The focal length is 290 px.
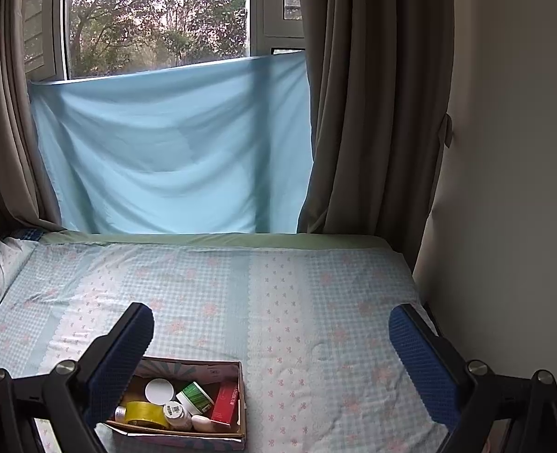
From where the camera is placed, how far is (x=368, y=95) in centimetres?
78.2

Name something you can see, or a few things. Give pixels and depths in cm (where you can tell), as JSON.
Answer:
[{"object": "wall", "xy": [547, 188]}, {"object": "box", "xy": [230, 376], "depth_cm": 56.6}]

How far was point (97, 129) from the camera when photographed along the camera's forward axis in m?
1.002

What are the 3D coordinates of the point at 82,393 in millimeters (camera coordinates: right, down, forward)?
(-57, 49, 58)

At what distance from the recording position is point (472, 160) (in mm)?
712

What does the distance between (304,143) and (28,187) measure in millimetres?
1242

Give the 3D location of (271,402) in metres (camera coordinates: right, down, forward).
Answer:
(-0.013, 0.396, 0.551)

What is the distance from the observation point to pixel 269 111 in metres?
1.018

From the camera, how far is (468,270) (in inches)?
29.12

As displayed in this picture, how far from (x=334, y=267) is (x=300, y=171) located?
1.475ft

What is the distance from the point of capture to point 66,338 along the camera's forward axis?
2.028 feet

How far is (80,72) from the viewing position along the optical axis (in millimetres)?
882

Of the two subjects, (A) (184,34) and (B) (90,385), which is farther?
(A) (184,34)

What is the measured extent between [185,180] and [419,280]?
1070mm

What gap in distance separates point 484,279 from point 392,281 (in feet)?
1.000

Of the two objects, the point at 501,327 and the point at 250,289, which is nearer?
the point at 501,327

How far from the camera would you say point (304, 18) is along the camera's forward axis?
0.716 m

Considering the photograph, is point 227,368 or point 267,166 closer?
point 227,368
